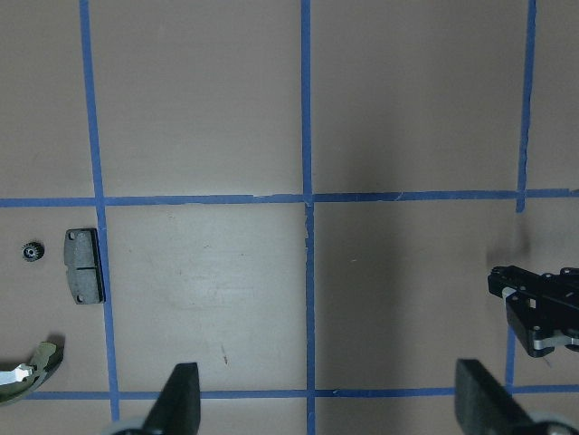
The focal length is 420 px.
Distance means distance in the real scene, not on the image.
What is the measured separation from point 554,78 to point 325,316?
370 mm

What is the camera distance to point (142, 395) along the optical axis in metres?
0.513

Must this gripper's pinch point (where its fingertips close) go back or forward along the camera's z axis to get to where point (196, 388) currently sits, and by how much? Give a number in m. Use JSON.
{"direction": "back", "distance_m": 0.019}

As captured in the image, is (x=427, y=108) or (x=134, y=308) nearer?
(x=427, y=108)

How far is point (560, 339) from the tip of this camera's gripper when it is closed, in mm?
285

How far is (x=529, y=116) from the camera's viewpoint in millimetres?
466

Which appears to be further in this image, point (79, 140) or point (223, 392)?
point (223, 392)

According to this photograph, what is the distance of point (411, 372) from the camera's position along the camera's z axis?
50.8cm

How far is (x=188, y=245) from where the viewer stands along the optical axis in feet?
1.600

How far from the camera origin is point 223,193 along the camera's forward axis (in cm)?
47.9

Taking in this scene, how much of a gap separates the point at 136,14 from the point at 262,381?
1.453 ft

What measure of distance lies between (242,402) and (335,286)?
0.604 ft

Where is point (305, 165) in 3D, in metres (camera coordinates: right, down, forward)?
(0.015, -0.061, 0.474)

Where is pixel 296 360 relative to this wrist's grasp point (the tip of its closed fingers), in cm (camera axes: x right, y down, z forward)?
(-0.7, 11.2, 34.6)

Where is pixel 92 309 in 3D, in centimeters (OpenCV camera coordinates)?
(-23.7, 10.7, 49.9)

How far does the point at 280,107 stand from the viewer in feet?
1.528

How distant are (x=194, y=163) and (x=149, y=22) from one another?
6.23 inches

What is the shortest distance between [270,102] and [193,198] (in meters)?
0.139

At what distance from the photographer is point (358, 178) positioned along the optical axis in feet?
1.563

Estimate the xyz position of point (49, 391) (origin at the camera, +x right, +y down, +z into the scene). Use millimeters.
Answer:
(-298, 211, 513)

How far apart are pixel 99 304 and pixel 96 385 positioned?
4.05 inches

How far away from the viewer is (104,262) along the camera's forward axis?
490mm

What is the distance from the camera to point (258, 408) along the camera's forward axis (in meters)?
0.515

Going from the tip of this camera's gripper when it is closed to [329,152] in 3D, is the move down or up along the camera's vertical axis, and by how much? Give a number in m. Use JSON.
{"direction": "up", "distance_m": 0.132}

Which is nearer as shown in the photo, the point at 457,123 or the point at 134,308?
the point at 457,123
